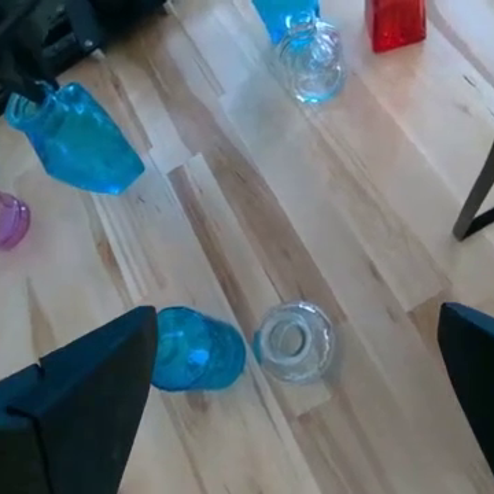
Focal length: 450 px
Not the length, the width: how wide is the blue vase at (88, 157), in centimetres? Approximately 7.2 centimetres.
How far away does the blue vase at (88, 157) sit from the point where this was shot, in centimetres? I'd estimate 39.4 centimetres.
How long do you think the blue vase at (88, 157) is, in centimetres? Around 10.9 centimetres long.
